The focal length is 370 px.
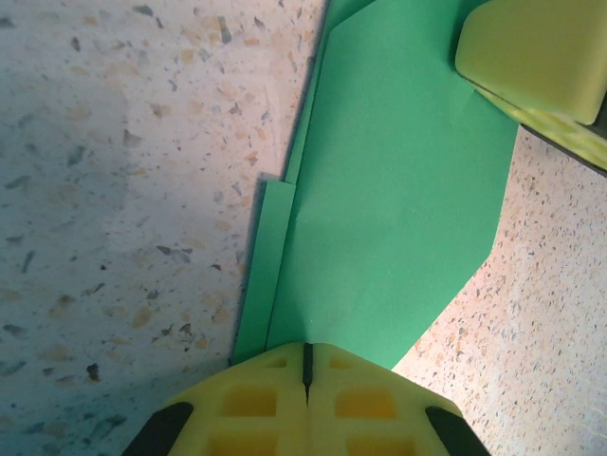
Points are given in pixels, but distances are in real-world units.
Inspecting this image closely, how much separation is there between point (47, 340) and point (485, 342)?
151 millimetres

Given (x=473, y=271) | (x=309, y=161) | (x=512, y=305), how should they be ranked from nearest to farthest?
(x=309, y=161) → (x=473, y=271) → (x=512, y=305)

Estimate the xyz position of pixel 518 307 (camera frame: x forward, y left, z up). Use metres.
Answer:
(0.163, -0.096, -0.035)

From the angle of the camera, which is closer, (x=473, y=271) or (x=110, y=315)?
(x=110, y=315)

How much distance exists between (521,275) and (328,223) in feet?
0.377

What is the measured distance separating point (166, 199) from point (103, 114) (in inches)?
0.69

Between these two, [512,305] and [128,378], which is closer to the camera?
[128,378]

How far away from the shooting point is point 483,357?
15.2 cm

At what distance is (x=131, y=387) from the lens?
0.236 ft

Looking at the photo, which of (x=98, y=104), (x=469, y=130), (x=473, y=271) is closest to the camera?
(x=98, y=104)

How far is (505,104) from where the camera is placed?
0.341 ft

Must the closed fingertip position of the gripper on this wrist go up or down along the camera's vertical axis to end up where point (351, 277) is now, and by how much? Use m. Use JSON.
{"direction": "up", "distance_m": 0.021}

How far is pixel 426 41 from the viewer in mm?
95

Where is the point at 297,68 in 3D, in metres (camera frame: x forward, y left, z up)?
(0.081, 0.001, 0.035)

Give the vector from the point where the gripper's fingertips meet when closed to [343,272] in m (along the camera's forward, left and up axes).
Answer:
(0.002, -0.009, 0.023)

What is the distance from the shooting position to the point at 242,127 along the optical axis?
0.250ft

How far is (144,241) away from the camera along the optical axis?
69 millimetres

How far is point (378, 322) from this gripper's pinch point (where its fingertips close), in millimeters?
26

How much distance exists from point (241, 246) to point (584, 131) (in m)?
0.081

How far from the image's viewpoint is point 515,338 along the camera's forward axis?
0.548 ft

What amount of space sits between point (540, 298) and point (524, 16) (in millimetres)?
140

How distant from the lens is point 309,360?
0.079m

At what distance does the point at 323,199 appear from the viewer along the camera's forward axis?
88mm

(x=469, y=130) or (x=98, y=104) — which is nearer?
(x=98, y=104)

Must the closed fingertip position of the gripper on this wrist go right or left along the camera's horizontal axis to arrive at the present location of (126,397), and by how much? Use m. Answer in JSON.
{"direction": "left", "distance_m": 0.036}

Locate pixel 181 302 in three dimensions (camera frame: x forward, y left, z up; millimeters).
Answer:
(75, 25, -15)
